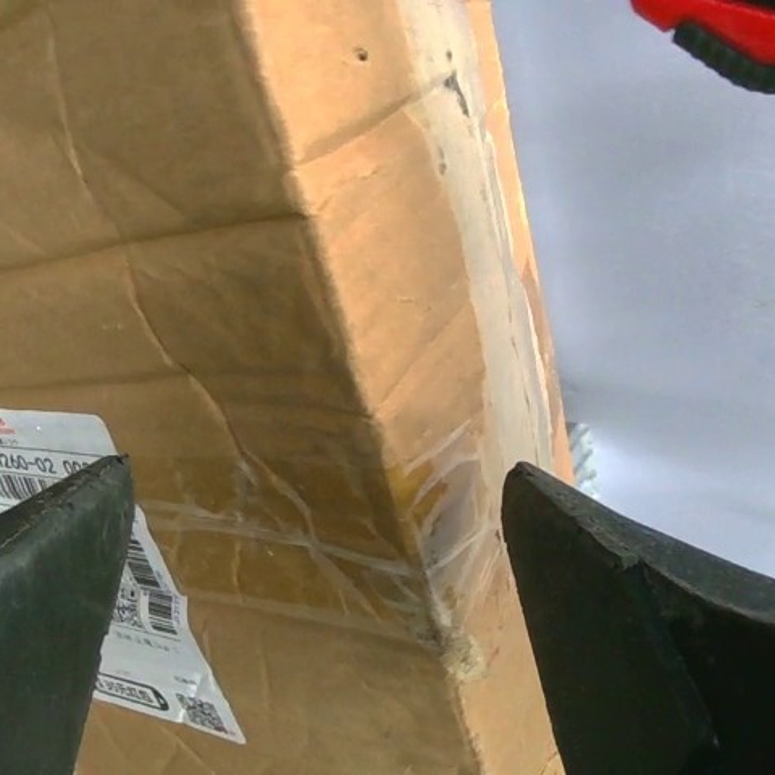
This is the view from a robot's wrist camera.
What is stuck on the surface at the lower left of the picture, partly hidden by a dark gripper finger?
A white label with barcodes
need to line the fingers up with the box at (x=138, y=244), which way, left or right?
left
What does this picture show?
A close-up of a worn, creased brown cardboard box with tape and a white label, seen between two dark gripper fingers above a pale surface.
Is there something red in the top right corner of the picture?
Yes, a red and black object
